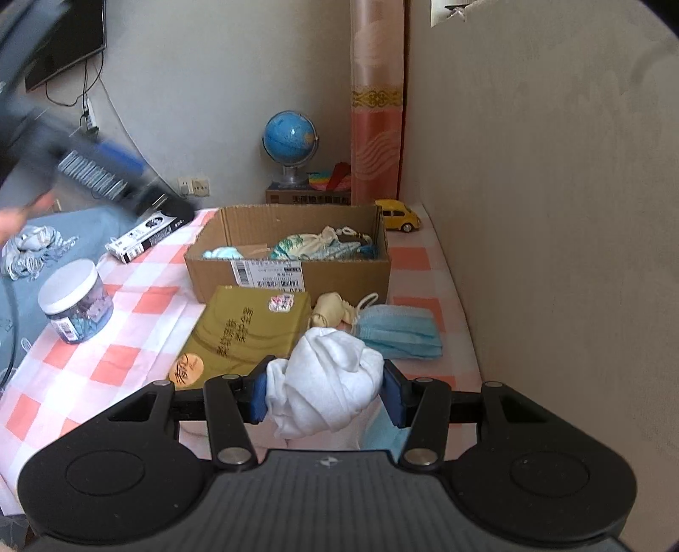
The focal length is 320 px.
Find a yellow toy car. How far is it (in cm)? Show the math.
Pixel: (399, 214)
Edges: (392, 199), (406, 231)
Size in the image = √((406 - 392)² + (231 - 199)²) = 35 px
Actual size ≈ 5.8 cm
Distance from the camera = focal length × actual size / size in the image = 320 × 5.8 / 35 = 53.0 cm
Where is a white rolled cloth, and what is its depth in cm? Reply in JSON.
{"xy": [331, 380], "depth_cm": 11.0}
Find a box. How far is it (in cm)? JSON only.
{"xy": [293, 267], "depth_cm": 33.2}
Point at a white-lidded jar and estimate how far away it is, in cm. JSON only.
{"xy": [76, 301], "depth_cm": 29.7}
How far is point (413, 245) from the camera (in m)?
0.475
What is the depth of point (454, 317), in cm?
35.1
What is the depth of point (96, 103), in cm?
108.5
